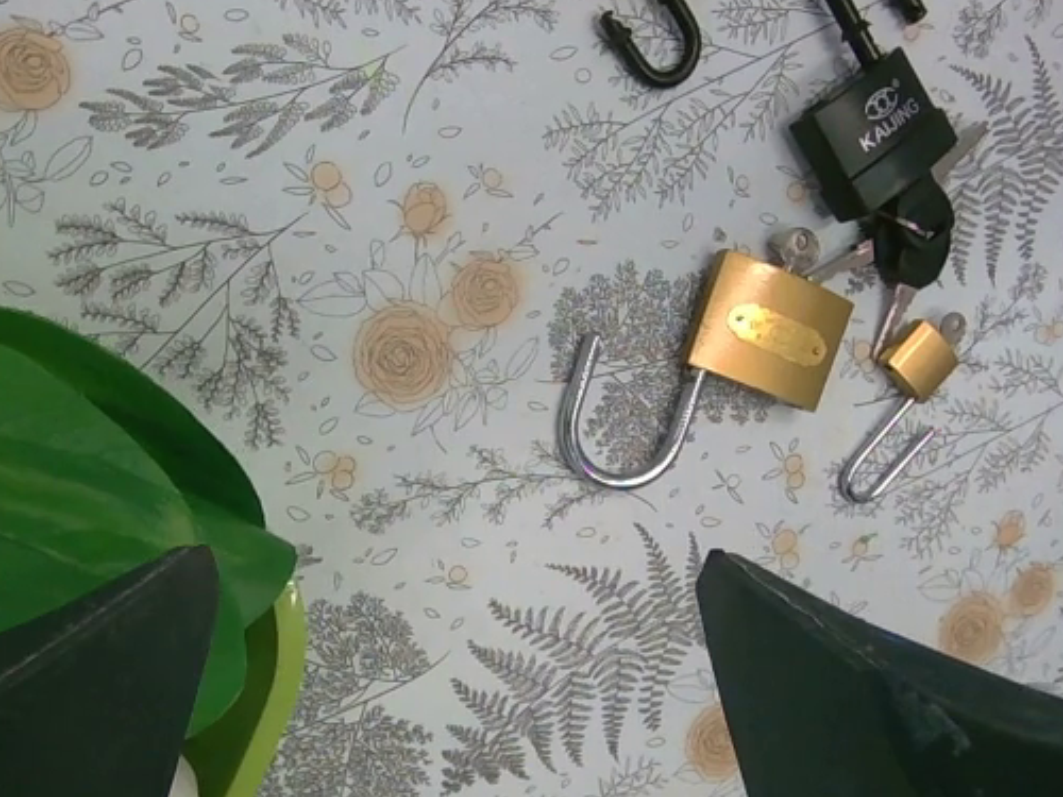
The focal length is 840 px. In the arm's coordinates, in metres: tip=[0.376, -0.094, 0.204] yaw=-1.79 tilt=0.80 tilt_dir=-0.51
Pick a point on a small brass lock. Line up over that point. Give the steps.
Small brass lock: at (768, 334)
Going straight down, the gripper lands at: (330, 459)
Error right in the image ≈ 0.180 m
Error up in the image ≈ 0.049 m
Image right, in the arm's axes = (cos(yaw), sin(yaw)) = (cos(-1.79), sin(-1.79)) = (-0.217, -0.976)
Image up, in the arm's axes = (-sin(yaw), cos(yaw)) = (0.976, -0.217)
Move = error right * image right + error up * image up = 0.180 * (-0.217, -0.976) + 0.049 * (0.976, -0.217) = (0.009, -0.186) m
New position = tip + move = (0.376, -0.094) + (0.009, -0.186) = (0.385, -0.280) m
Distance to move = sqrt(0.009^2 + (-0.186)^2) = 0.186 m
Already lined up (within 0.02 m)? 0.186 >= 0.02, so no
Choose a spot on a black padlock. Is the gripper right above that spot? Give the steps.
Black padlock: at (876, 137)
Going straight down, the gripper lands at: (330, 459)
Error right in the image ≈ 0.216 m
Error up in the image ≈ 0.128 m
Image right, in the arm's axes = (cos(yaw), sin(yaw)) = (cos(-1.79), sin(-1.79)) = (-0.217, -0.976)
Image up, in the arm's axes = (-sin(yaw), cos(yaw)) = (0.976, -0.217)
Move = error right * image right + error up * image up = 0.216 * (-0.217, -0.976) + 0.128 * (0.976, -0.217) = (0.078, -0.239) m
New position = tip + move = (0.376, -0.094) + (0.078, -0.239) = (0.454, -0.333) m
Distance to move = sqrt(0.078^2 + (-0.239)^2) = 0.251 m
Lined up (within 0.02 m)? 0.251 >= 0.02, so no
